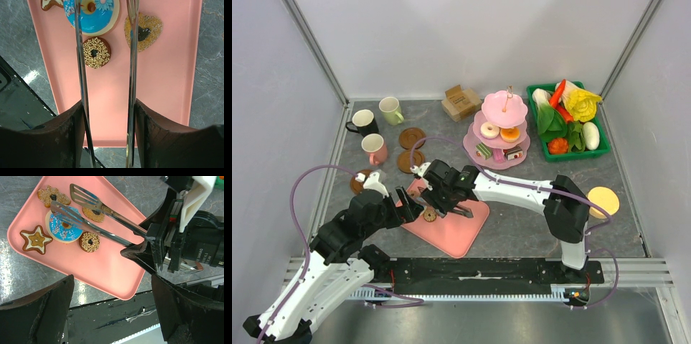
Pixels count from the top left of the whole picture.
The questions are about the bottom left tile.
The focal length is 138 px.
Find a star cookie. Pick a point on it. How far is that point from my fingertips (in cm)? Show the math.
Where the fingertips would meet: pixel (112, 278), depth ~ 14.9 cm
Star cookie: pixel (36, 239), depth ~ 23.5 cm
Forward = object depth - fingertip depth = 23.5 - 14.9 = 8.6 cm
Right of the fingertips ~ -13.2 cm
Down from the fingertips ~ -5.5 cm
Distance = sqrt(forward**2 + right**2 + down**2) = sqrt(8.6**2 + (-13.2)**2 + (-5.5)**2) = 16.7 cm
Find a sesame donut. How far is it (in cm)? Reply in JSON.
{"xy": [89, 242], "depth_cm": 28.6}
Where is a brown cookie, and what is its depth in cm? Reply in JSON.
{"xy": [52, 196], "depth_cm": 24.8}
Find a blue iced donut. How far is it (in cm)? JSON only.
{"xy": [64, 226], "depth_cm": 24.6}
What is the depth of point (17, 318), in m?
0.06
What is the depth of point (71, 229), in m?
0.25
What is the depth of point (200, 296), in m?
0.09
